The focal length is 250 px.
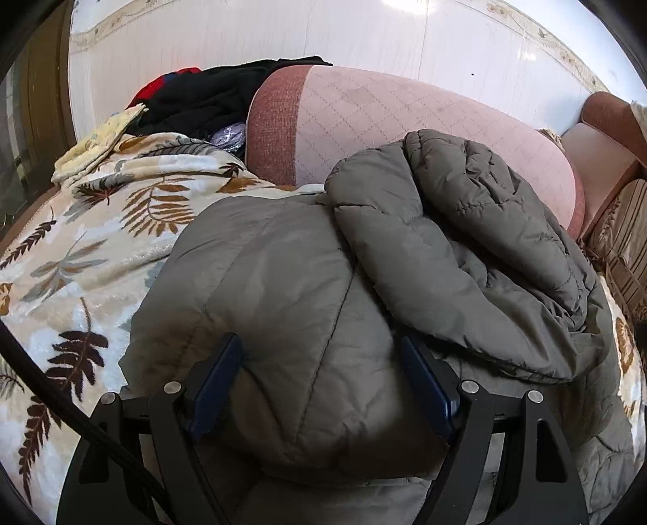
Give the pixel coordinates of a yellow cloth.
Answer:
[101,141]

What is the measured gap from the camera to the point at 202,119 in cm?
38.8

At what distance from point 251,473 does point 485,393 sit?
0.108 meters

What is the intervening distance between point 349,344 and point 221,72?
0.637 metres

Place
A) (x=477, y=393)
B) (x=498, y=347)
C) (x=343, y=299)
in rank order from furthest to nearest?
(x=343, y=299)
(x=498, y=347)
(x=477, y=393)

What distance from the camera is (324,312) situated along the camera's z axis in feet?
0.374

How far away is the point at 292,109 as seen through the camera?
0.333m

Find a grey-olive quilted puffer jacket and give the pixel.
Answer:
(364, 263)

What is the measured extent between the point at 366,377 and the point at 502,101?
0.799 meters

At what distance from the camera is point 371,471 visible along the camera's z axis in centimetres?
7.5

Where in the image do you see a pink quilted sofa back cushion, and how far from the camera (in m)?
[404, 121], 0.319 m

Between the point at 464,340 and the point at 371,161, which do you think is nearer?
the point at 464,340

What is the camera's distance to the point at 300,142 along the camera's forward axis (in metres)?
0.349

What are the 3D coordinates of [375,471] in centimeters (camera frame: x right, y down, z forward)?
(2.1, 8.2, 7.5)

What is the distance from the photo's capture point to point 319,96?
324 mm

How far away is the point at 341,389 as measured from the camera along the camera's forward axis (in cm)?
9.0

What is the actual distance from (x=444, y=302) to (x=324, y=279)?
0.060 m

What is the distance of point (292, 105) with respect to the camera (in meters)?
0.332

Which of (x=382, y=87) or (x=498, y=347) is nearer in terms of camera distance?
(x=498, y=347)

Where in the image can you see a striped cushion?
[623, 242]

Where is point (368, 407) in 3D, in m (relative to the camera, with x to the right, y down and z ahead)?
(0.018, 0.054, 0.085)

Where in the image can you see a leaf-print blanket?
(93, 242)
